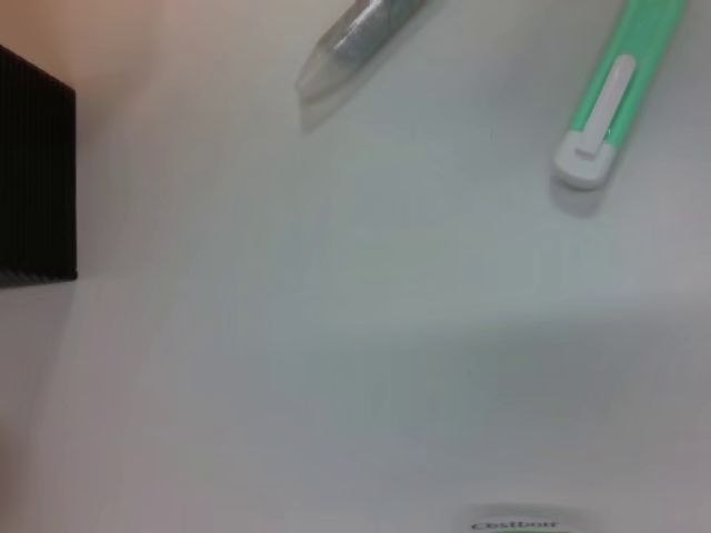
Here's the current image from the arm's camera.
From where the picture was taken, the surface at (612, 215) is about 20 centimeters away.
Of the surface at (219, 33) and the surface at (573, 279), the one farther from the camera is the surface at (219, 33).
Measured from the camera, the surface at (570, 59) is 21 centimeters away.
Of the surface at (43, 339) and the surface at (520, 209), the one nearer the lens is the surface at (520, 209).
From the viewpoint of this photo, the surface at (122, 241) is 24 centimeters away.
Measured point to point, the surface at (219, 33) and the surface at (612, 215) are 15 centimeters apart.
